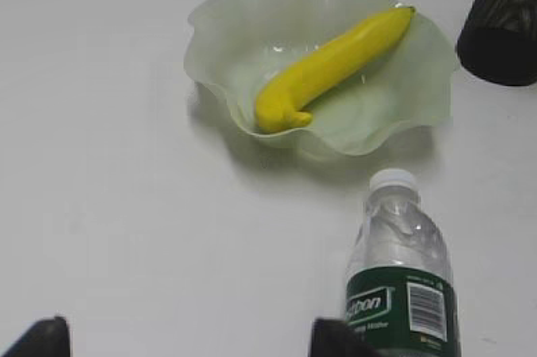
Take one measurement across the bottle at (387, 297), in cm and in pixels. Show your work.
Real size: about 5.4 cm
Edges: (347, 302), (453, 291)
Size in pixels = sqrt((453 - 347)^2 + (302 - 291)^2) = 107 px
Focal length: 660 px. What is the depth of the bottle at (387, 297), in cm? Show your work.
Depth = focal length * real size / size in pixels = 660 * 5.4 / 107 = 33.3 cm
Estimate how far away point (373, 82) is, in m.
0.553
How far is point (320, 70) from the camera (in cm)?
51.6
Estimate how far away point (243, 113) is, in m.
0.517
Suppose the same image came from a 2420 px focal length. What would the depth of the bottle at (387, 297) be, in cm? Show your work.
Depth = focal length * real size / size in pixels = 2420 * 5.4 / 107 = 122.1 cm
